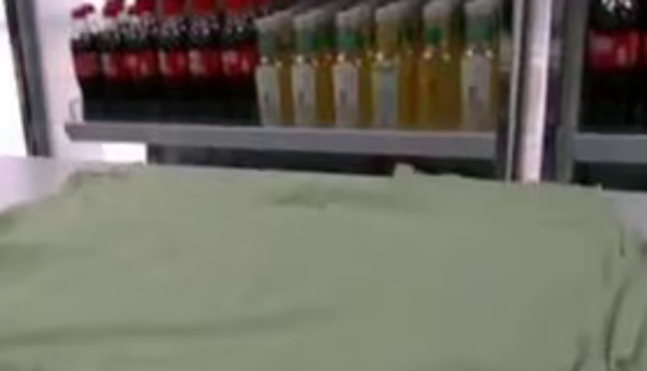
In this photo, of the fabric at x=260, y=288 and pixel x=594, y=133, the more distant one is pixel x=594, y=133.
From the viewpoint of this photo, pixel x=216, y=103 is 1.47 m away.
The distance from the camera to pixel x=223, y=161 is 1.72 m.
